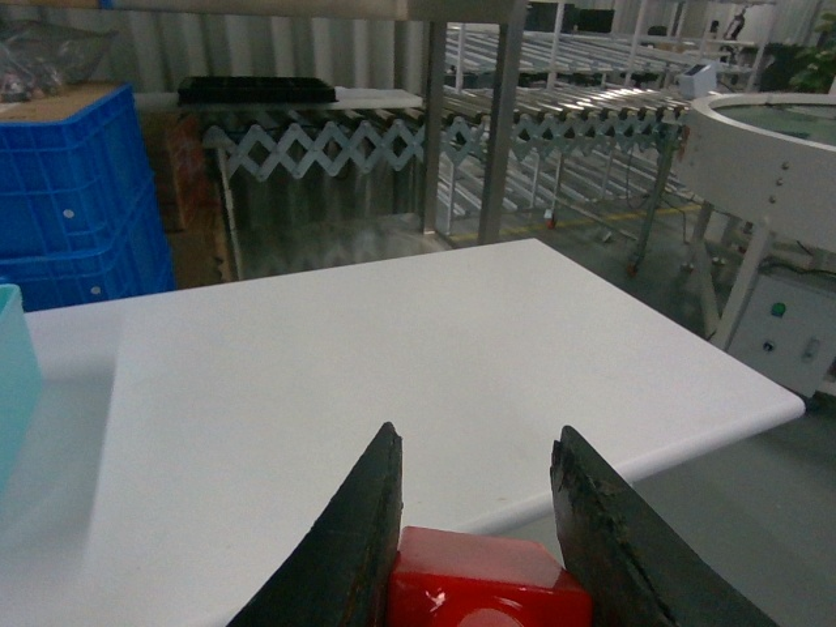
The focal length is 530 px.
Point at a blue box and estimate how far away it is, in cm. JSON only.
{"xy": [71, 169], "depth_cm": 63.1}
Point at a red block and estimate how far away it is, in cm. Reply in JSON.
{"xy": [451, 580], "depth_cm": 7.5}
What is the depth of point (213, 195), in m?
1.327
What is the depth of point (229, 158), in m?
1.554
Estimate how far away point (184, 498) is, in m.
0.408
